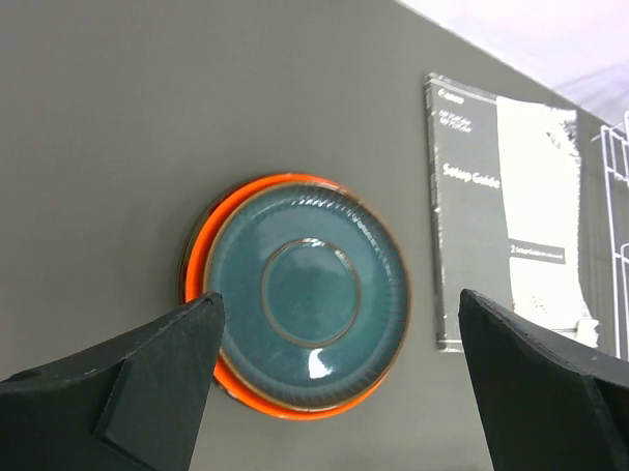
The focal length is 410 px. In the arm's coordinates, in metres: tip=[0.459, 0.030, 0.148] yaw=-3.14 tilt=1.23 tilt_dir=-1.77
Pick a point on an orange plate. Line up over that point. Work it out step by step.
Orange plate: at (220, 214)
Spot straight below the gripper: (256, 328)
Error right in the picture ≈ -0.029 m
Error up in the picture ≈ 0.063 m
Picture right, in the arm's axes = (cos(yaw), sin(yaw)) = (cos(-3.14), sin(-3.14)) = (-1.000, -0.002)
Picture up, in the arm's axes = (-sin(yaw), cos(yaw)) = (0.002, -1.000)
Move = error right × picture right + error up × picture up = -0.029 × (-1.000, -0.002) + 0.063 × (0.002, -1.000) = (0.029, -0.063) m
Target = tip + move = (0.459, 0.030) + (0.029, -0.063) = (0.488, -0.033) m
Distance to move = √(0.029² + (-0.063)²) = 0.069 m
Lined up to begin with (within 0.02 m)? 0.069 ≥ 0.02, so no
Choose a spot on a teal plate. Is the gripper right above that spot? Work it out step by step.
Teal plate: at (307, 269)
Spot straight below the gripper: (256, 328)
Error right in the picture ≈ 0.031 m
Error up in the picture ≈ 0.040 m
Picture right, in the arm's axes = (cos(yaw), sin(yaw)) = (cos(-3.14), sin(-3.14)) = (-1.000, -0.002)
Picture up, in the arm's axes = (-sin(yaw), cos(yaw)) = (0.002, -1.000)
Move = error right × picture right + error up × picture up = 0.031 × (-1.000, -0.002) + 0.040 × (0.002, -1.000) = (-0.031, -0.040) m
Target = tip + move = (0.459, 0.030) + (-0.031, -0.040) = (0.428, -0.010) m
Distance to move = √((-0.031)² + (-0.040)²) = 0.051 m
Lined up (within 0.02 m)? 0.051 ≥ 0.02, so no
